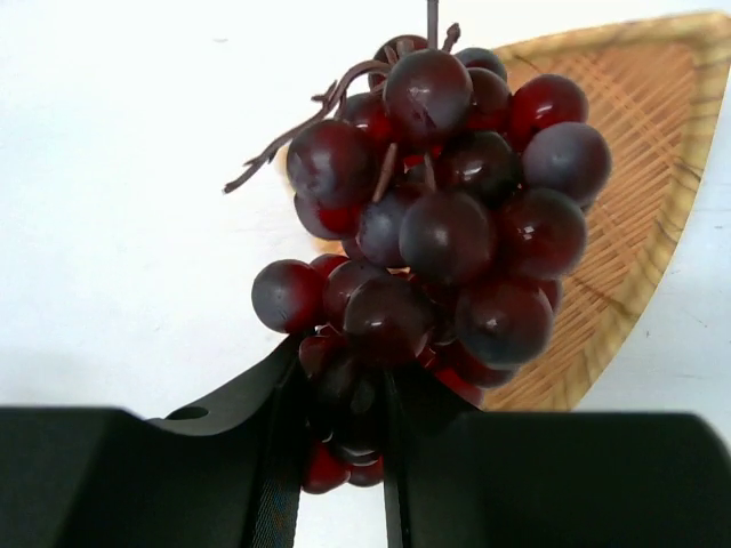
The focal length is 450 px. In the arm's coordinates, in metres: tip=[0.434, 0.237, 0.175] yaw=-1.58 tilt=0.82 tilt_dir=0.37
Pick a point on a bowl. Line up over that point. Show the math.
Bowl: at (640, 171)
Where the gripper would land: (444, 276)
Error right in the picture ≈ 0.100 m
Error up in the picture ≈ 0.060 m
Picture right, in the arm's axes = (cos(yaw), sin(yaw)) = (cos(-1.58), sin(-1.58)) = (-0.009, -1.000)
Picture up, in the arm's axes = (-sin(yaw), cos(yaw)) = (1.000, -0.009)
Move = error right * picture right + error up * picture up = 0.100 * (-0.009, -1.000) + 0.060 * (1.000, -0.009) = (0.059, -0.101) m
Target = tip + move = (0.434, 0.237) + (0.059, -0.101) = (0.493, 0.136) m
Length of the move = sqrt(0.059^2 + (-0.101)^2) = 0.117 m
Lined up to begin with (within 0.02 m)? 0.117 >= 0.02, so no
